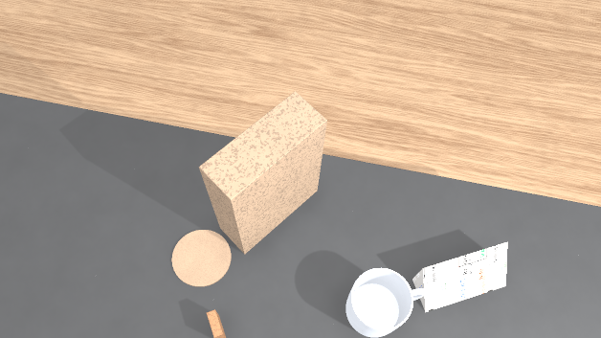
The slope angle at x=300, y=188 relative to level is 90°.
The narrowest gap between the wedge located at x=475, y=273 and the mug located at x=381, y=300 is 0.007 m.
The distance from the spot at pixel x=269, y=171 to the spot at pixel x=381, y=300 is 0.334 m.
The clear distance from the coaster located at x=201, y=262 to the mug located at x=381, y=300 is 0.213 m.
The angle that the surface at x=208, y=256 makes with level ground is 0°.
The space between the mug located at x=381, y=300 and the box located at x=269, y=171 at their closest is 0.175 m.
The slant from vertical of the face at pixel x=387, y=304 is 90°.
